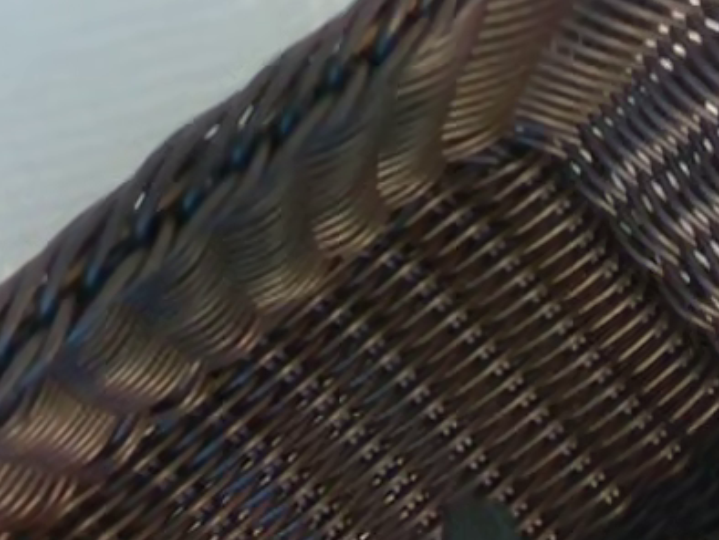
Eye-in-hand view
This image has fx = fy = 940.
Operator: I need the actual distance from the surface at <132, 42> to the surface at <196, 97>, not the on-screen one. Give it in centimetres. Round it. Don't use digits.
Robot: two centimetres
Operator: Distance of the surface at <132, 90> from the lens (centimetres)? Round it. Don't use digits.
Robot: twenty-six centimetres
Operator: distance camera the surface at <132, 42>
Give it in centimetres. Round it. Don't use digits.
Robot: twenty-six centimetres
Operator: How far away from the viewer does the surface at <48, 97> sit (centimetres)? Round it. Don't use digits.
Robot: twenty-six centimetres
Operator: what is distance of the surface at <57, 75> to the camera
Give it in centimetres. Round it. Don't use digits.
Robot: twenty-six centimetres
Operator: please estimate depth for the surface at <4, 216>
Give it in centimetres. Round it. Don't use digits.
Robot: twenty-five centimetres
